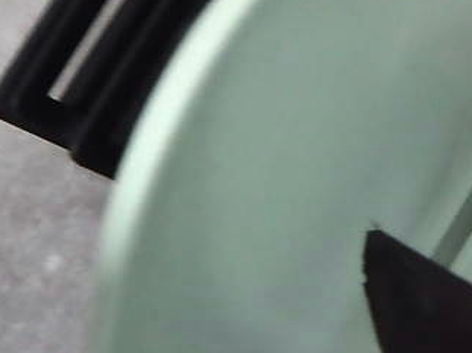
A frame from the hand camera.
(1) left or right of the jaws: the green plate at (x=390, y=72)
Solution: Right.
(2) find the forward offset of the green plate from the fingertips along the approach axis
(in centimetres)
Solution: 4.7 centimetres.
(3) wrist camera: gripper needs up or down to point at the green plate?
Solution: Up.
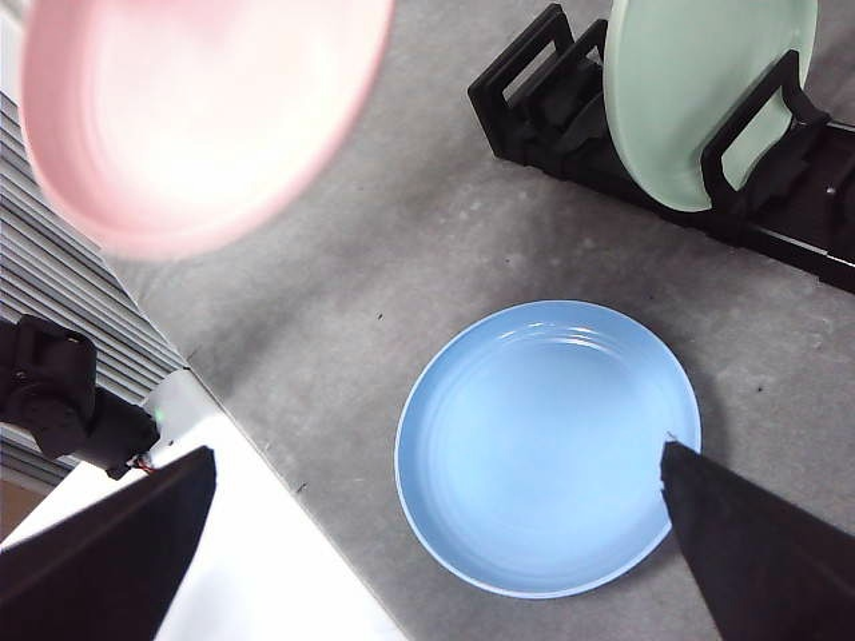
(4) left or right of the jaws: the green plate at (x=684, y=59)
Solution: Right.
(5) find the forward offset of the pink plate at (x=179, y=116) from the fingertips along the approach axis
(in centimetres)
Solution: 20.8 centimetres.
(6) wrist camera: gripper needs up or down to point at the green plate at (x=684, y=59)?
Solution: Up.
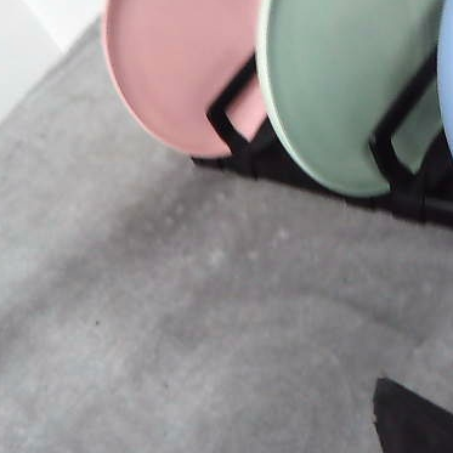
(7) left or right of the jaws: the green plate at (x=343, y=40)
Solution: Right.
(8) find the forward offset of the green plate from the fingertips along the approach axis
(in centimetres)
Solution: 29.3 centimetres.
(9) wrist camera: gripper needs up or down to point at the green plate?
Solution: Up.
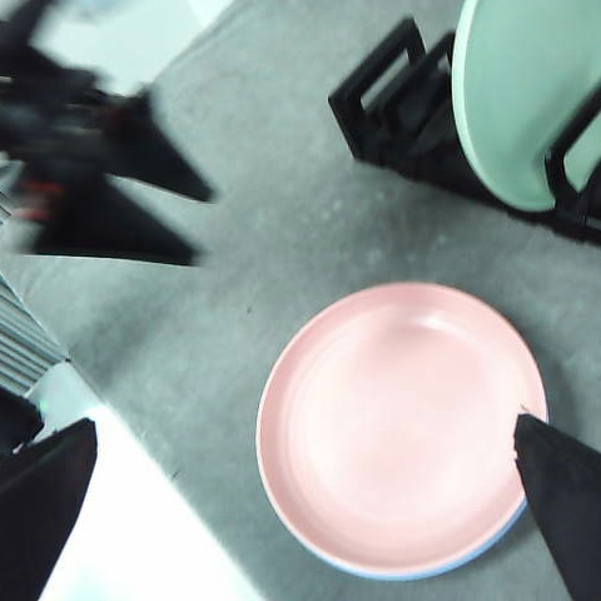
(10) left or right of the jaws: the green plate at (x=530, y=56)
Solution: Right.
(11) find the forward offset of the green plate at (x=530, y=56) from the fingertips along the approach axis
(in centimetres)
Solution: 31.8 centimetres.
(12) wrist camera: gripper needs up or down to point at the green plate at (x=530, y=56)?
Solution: Up.
